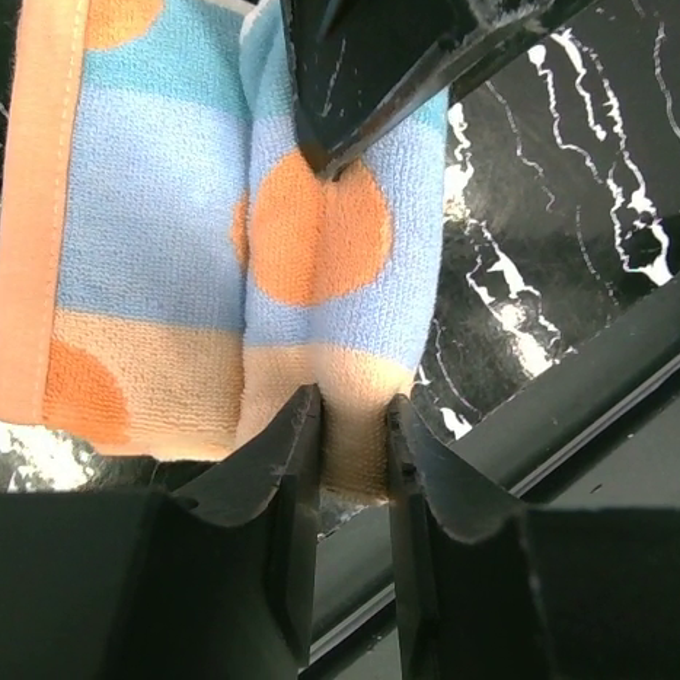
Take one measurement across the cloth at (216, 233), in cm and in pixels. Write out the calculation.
Actual span ≈ 10.9 cm
Edge pixels: (3, 209), (439, 259)
Apparent span = √((439 - 3)² + (259 - 209)²) = 439 px
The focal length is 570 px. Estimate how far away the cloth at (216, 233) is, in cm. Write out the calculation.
Distance from the camera = focal length · actual span / apparent span = 570 · 10.9 / 439 = 14.2 cm
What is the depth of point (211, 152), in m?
0.152
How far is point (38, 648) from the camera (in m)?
0.028
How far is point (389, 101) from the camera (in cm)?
10.9
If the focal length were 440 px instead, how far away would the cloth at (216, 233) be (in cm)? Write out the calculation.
Distance from the camera = focal length · actual span / apparent span = 440 · 10.9 / 439 = 10.9 cm
